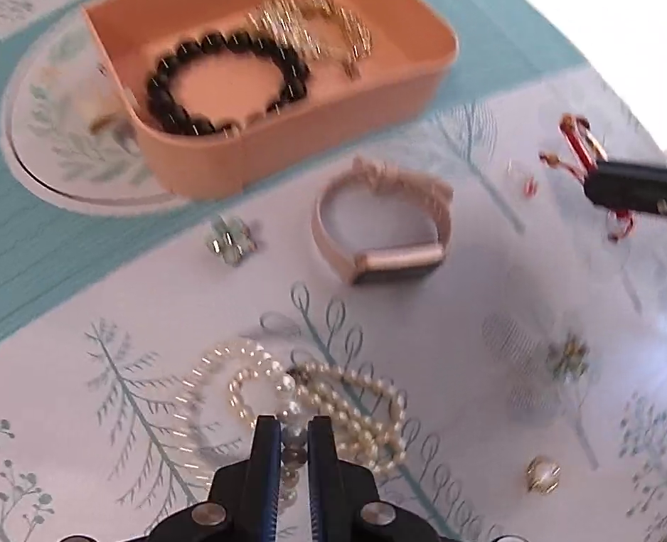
Input: which one is more distant the spot at (648, 186) or the spot at (129, 160)
Output: The spot at (129, 160).
Input: which one is more distant the spot at (205, 523) or the spot at (635, 235)
Output: The spot at (635, 235).
Input: which one is more distant the spot at (182, 531) or the spot at (291, 370)
Output: The spot at (291, 370).
Input: Determine whether the spot at (579, 390) is located at a distance greater than 40 cm from the camera. Return a boolean.
Output: False
Input: Quick check: how far is the spot at (291, 370) from the spot at (579, 390)?
Output: ~15.5 cm.
